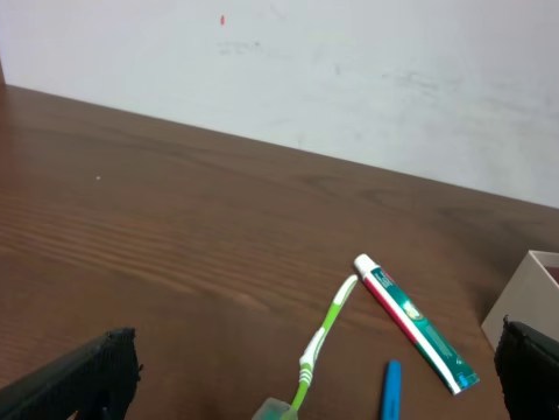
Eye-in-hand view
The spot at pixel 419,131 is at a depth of 57.0 centimeters.
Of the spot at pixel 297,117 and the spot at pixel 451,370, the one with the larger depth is the spot at pixel 297,117.
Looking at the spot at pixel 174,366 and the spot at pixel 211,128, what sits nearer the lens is the spot at pixel 174,366.
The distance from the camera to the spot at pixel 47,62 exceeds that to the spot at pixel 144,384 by 38.1 centimeters.
